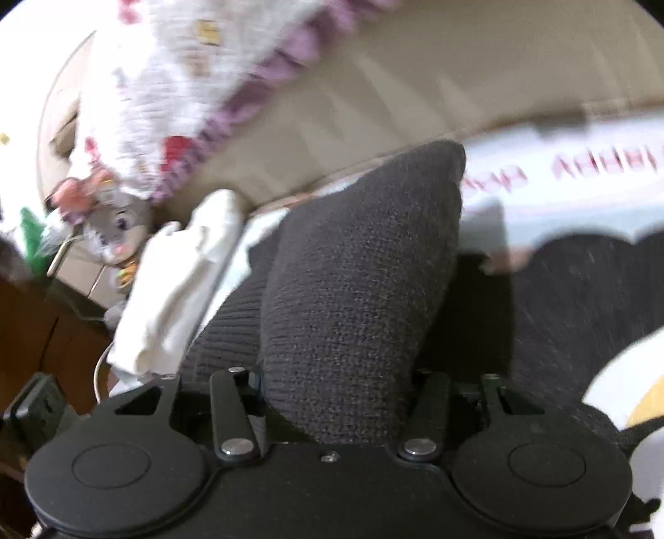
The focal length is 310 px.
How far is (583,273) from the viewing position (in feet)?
0.513

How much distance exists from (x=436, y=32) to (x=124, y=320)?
2.455 ft

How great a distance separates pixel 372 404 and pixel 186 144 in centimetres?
59.0

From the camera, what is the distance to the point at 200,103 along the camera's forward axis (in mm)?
393

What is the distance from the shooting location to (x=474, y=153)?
0.975 ft

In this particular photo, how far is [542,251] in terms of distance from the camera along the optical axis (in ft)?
0.616

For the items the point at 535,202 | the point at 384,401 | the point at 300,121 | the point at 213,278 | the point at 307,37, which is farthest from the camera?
the point at 213,278

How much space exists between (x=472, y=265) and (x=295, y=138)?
0.351m

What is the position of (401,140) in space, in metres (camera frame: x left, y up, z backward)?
(-0.106, 0.202, -0.384)

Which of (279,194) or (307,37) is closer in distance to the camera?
(307,37)

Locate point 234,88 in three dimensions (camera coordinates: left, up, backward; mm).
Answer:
(130, 283, -359)

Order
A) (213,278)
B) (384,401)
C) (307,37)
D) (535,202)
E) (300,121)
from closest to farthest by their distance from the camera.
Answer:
1. (384,401)
2. (535,202)
3. (307,37)
4. (300,121)
5. (213,278)

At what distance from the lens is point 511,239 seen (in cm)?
21.5

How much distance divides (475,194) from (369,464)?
28.6 cm

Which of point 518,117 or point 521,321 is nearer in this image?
point 521,321

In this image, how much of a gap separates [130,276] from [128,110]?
0.418 metres

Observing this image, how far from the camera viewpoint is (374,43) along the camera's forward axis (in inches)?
10.59

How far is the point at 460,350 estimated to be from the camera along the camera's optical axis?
7.61 inches

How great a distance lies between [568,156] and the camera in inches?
8.16

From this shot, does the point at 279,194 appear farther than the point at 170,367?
Yes

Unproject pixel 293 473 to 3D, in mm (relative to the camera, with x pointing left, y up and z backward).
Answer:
(6, -35, -50)

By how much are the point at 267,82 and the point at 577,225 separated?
39.7 centimetres

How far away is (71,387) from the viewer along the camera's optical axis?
1.807 feet
